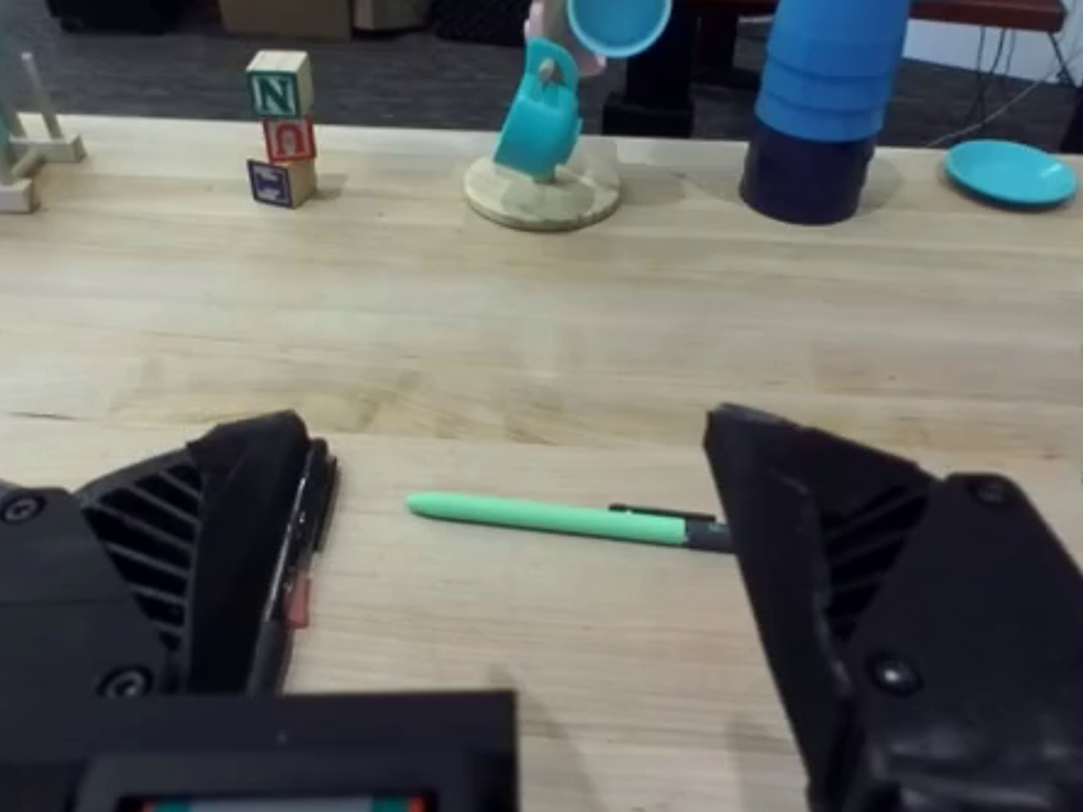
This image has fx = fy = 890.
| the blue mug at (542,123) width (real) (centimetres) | 3.8 |
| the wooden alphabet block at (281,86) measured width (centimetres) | 3.7 |
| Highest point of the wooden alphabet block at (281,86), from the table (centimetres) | 8.8 |
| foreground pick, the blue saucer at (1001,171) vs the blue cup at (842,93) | blue cup |
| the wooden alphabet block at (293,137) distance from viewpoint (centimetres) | 53.2 |
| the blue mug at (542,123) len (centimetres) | 7.0 |
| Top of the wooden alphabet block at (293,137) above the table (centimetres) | 5.3 |
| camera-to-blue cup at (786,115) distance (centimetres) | 51.9 |
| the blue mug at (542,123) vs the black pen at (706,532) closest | black pen |
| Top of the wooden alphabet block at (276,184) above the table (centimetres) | 2.6 |
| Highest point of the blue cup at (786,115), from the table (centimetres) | 6.8 |
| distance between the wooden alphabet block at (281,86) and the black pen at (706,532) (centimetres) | 34.3 |
